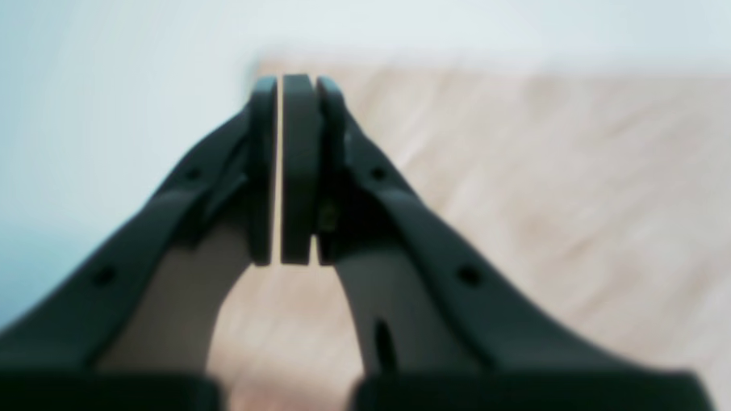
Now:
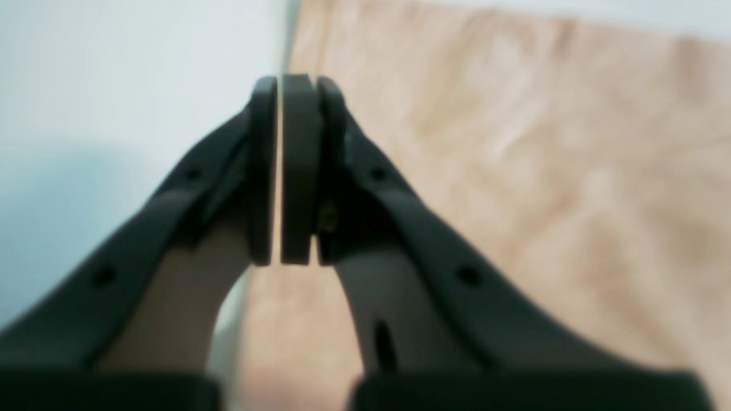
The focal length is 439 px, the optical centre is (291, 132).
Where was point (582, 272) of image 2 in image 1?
hidden
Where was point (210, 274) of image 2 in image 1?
on the gripper
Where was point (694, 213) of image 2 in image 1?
[531, 210]
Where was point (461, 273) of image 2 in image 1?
on the gripper
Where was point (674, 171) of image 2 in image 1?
[516, 180]
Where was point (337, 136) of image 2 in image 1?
on the gripper
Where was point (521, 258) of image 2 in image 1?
hidden
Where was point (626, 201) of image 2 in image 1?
[479, 206]
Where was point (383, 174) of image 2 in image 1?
on the gripper
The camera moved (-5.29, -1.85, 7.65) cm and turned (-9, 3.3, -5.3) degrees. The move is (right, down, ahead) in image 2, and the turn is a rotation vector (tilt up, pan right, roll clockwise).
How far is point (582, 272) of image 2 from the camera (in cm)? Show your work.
Same point in image 1: hidden, so can't triangulate
Estimated depth: about 17.8 cm
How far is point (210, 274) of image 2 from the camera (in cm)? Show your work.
Same point in image 1: it moves with the camera, so can't triangulate
Estimated depth: about 8.6 cm
